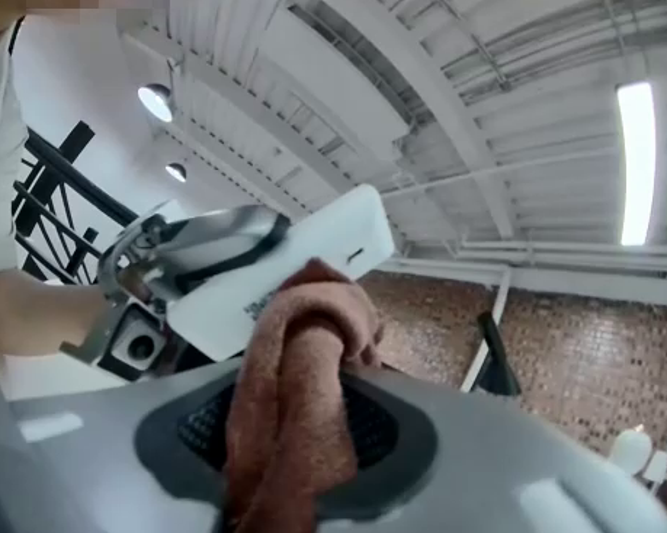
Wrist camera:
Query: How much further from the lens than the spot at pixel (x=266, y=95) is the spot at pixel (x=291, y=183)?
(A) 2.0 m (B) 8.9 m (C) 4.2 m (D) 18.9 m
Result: (A) 2.0 m
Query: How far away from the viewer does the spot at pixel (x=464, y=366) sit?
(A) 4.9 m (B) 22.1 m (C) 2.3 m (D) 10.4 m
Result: (C) 2.3 m
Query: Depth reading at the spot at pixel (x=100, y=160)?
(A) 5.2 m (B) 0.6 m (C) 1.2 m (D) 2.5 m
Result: (D) 2.5 m
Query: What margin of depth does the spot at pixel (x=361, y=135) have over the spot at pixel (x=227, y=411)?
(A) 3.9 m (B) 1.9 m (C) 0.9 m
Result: (B) 1.9 m
